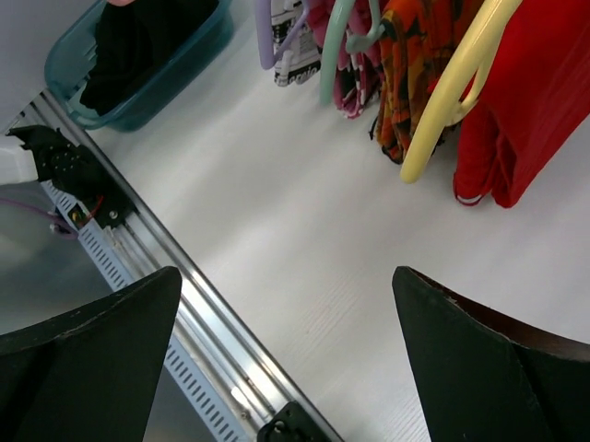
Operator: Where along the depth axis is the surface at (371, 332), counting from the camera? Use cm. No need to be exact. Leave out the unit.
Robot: 47
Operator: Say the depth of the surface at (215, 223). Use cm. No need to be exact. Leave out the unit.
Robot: 58
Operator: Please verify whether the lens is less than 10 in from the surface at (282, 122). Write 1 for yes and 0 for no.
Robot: 0
